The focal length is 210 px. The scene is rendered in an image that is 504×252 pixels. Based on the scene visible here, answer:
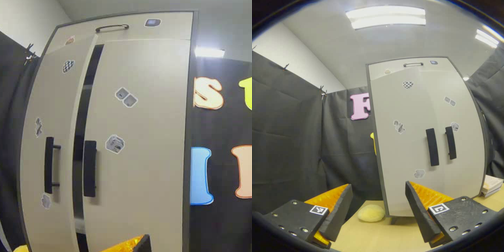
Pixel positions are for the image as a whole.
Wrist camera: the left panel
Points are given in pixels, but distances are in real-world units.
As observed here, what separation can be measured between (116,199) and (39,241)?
0.366 metres

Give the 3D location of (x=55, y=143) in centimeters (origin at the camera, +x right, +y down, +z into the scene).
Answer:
(-20.9, 5.0, 59.0)

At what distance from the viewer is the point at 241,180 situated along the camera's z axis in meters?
0.888

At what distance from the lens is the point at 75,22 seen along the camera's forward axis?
79.9 centimetres

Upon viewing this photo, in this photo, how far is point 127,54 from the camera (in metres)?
0.614

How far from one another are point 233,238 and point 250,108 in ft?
2.754

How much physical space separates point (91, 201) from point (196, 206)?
612mm

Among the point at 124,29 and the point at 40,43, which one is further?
the point at 40,43

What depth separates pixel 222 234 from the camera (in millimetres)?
832

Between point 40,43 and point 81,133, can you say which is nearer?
point 81,133

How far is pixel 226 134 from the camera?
0.983 m

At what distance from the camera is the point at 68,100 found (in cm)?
61.2

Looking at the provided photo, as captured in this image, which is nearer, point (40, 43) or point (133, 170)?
point (133, 170)

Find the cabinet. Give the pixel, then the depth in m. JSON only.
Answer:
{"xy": [139, 170], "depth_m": 0.500}

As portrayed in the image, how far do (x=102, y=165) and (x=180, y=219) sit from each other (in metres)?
0.250

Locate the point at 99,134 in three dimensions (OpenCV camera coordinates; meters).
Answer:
(-0.074, 0.023, 0.564)

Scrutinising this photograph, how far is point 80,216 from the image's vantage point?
1.759ft

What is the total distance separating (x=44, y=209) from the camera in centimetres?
56.8
